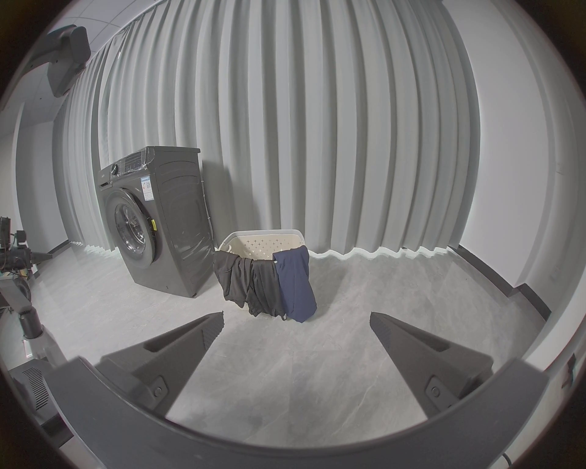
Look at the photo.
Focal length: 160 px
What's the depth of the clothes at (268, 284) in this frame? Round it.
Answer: The camera is 0.64 m from the clothes at (268, 284).
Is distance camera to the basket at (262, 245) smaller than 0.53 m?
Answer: No
